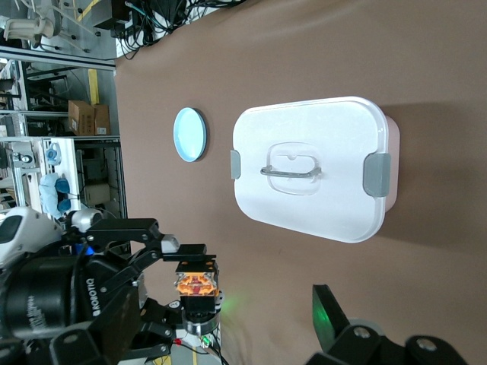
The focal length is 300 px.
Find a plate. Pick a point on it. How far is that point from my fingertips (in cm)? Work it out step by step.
Where the fingertips would meet: at (225, 290), depth ≈ 16.4 cm
Plate: at (190, 127), depth ≈ 101.0 cm
Ahead = object depth - fingertip depth = 101.0 - 16.4 = 84.6 cm
Right of the fingertips ≈ -17.7 cm
Down from the fingertips ≈ -25.3 cm
Distance = sqrt(ahead^2 + right^2 + down^2) = sqrt(84.6^2 + (-17.7)^2 + (-25.3)^2) = 90.1 cm
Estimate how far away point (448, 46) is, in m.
0.477
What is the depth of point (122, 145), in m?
1.481
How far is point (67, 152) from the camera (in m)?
2.399
